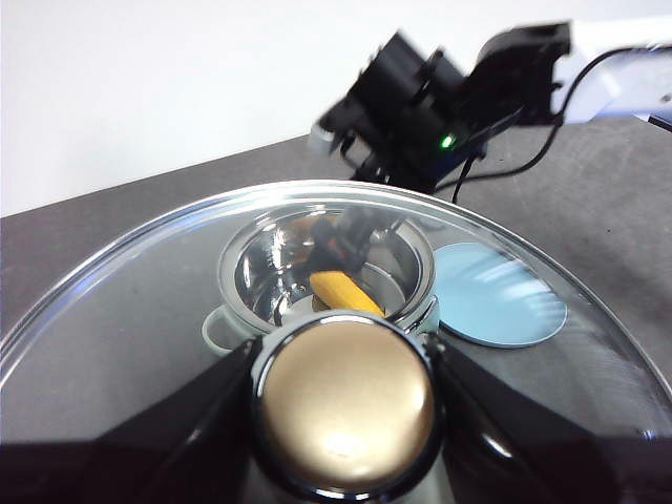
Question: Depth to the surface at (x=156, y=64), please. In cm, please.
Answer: 78.4 cm

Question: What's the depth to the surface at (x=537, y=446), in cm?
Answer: 7.2 cm

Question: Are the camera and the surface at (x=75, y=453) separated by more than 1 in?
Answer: yes

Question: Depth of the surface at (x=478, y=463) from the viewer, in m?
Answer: 0.091 m

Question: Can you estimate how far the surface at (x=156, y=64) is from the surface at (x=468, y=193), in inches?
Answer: 22.2 in

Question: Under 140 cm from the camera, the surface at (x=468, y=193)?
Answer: yes

